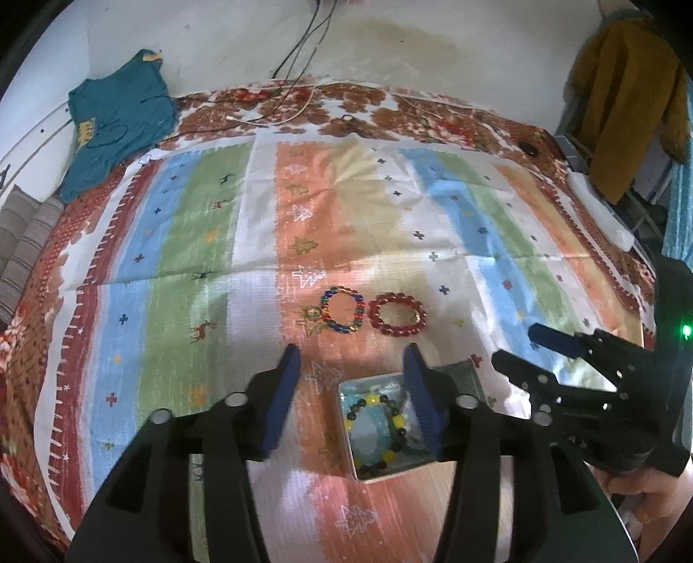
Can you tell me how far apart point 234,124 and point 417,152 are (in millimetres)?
507

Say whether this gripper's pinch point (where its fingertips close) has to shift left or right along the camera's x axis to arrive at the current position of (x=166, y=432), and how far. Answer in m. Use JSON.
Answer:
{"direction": "left", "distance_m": 0.056}

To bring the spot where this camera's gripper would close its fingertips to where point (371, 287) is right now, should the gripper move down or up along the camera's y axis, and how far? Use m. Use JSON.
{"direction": "up", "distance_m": 0.033}

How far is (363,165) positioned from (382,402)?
0.461 meters

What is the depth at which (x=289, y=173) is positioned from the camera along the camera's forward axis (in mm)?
472

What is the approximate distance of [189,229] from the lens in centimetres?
36.1

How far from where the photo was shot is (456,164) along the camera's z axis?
62.5 centimetres

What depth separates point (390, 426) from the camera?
24.8 centimetres

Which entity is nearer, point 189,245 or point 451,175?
point 189,245

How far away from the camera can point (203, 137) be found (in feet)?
1.784

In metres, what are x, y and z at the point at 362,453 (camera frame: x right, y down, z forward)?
(0.011, 0.168, 0.231)

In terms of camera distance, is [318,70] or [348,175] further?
[318,70]

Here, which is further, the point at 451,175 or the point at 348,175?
the point at 451,175

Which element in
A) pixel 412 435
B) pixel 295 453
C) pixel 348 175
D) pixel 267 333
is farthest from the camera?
pixel 348 175

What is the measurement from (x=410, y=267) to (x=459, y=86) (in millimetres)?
918

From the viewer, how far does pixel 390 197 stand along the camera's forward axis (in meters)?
0.474

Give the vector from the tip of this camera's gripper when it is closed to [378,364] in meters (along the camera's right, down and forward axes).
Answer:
(0.032, 0.055, 0.167)

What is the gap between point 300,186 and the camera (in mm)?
456

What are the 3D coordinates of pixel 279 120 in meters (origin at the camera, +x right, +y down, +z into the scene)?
(-0.198, -0.459, 0.616)

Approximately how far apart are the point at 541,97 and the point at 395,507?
4.846 ft

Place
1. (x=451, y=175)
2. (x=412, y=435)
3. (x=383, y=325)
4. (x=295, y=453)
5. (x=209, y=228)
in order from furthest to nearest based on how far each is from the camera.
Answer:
(x=451, y=175) → (x=209, y=228) → (x=383, y=325) → (x=412, y=435) → (x=295, y=453)

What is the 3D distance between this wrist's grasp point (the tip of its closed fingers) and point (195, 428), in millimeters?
83

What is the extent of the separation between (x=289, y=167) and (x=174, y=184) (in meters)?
0.243

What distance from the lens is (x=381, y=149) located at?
23.51 inches

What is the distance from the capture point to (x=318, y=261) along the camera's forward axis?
14.28 inches

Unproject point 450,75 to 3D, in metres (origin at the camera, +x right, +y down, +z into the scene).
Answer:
(0.382, -0.807, 0.731)

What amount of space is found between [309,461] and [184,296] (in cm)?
24.5
